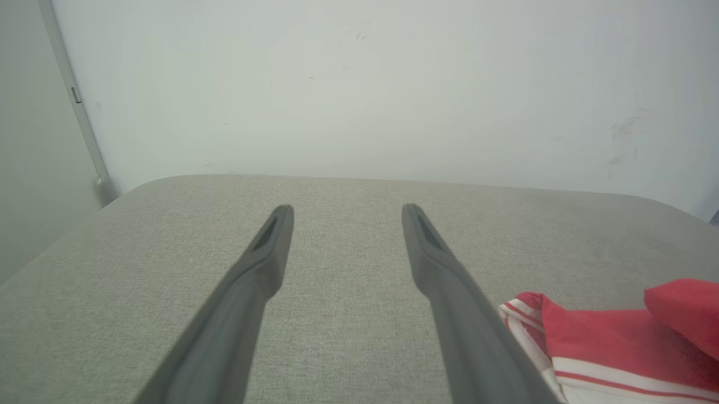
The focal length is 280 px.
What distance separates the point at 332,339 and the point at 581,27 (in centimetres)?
81.9

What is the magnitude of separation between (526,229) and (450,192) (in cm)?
13.9

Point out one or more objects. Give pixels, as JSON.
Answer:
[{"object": "garment", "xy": [606, 342]}]

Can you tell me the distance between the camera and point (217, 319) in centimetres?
6.2

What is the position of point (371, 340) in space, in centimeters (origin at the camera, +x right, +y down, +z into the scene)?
(1.1, 12.5, 23.0)

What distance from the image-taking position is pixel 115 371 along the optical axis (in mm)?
194

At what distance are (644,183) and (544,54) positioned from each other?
0.557 m

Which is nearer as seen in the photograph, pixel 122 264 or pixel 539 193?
pixel 122 264

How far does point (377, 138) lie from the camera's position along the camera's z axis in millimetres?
705

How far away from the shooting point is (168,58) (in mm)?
602

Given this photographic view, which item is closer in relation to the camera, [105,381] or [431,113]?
[105,381]

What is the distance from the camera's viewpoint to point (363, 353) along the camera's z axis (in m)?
0.221

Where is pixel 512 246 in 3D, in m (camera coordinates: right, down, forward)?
(0.200, 0.069, 0.354)

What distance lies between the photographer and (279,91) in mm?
646

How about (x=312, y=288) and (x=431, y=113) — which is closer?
(x=312, y=288)

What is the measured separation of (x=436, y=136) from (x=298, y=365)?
24.48 inches

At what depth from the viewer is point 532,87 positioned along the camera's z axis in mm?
662

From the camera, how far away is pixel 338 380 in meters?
0.204
